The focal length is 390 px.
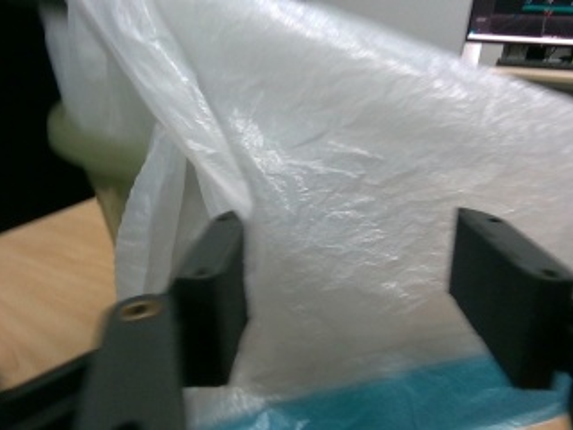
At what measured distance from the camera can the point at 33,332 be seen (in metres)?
0.341

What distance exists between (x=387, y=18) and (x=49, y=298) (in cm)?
171.5

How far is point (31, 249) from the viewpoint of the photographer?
0.459 metres

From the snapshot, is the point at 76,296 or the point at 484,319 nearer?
the point at 484,319

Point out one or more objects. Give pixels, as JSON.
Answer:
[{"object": "bag", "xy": [371, 135]}]

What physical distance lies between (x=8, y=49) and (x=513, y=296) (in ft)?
4.262

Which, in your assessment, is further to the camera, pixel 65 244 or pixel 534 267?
pixel 65 244

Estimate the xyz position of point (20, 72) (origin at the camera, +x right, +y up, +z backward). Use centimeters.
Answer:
(-69.7, 37.6, -108.3)

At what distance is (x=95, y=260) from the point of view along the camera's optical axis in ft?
1.431

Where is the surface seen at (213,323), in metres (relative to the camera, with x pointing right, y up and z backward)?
(-0.013, -0.019, -0.071)

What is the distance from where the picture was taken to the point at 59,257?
0.445 meters

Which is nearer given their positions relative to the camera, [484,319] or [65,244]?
[484,319]

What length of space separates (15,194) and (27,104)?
0.830ft

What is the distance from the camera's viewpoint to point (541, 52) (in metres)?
1.563

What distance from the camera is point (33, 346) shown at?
327mm

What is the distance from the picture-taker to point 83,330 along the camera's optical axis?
1.121ft

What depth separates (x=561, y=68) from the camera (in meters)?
1.392

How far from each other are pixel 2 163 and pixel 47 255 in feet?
2.812
